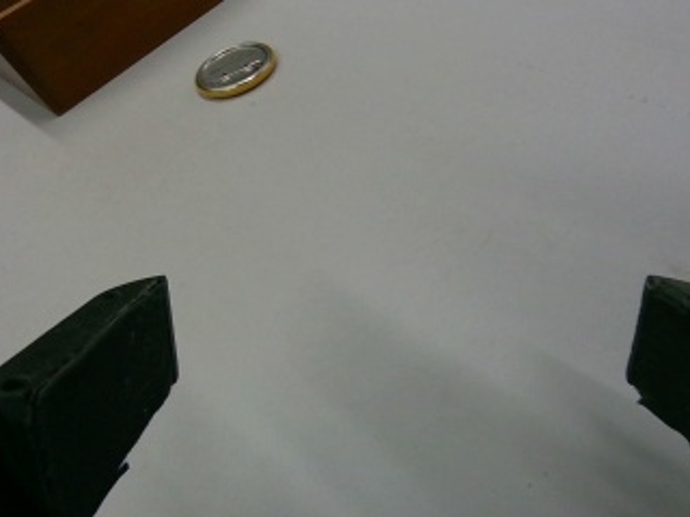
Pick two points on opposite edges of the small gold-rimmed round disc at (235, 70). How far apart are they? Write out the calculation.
Actual span ≈ 4.3 cm
Endpoints: (197, 89), (272, 52)
Span in the image = sqrt((272 - 197)^2 + (89 - 52)^2) = 84 px
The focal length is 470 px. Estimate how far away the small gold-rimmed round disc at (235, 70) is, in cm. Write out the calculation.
Distance from the camera = focal length * actual span / span in the image = 470 * 4.3 / 84 = 24.1 cm
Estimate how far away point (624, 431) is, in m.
0.108
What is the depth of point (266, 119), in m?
0.212
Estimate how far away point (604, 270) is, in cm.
13.3
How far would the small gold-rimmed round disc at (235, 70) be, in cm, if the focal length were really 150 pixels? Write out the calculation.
Distance from the camera = focal length * actual span / span in the image = 150 * 4.3 / 84 = 7.7 cm
